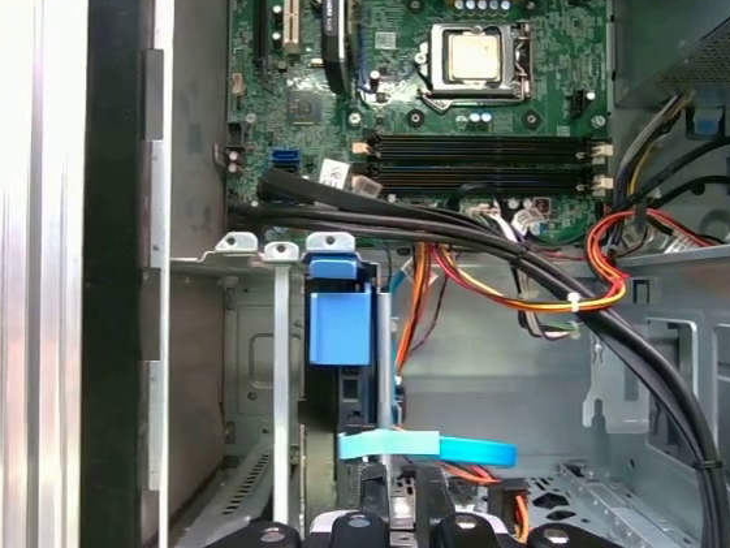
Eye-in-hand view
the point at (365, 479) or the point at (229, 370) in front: The point at (365, 479)
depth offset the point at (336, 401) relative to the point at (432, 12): -15 cm
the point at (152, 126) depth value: 18 cm
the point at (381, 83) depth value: 33 cm
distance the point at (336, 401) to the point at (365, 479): 4 cm
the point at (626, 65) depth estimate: 33 cm
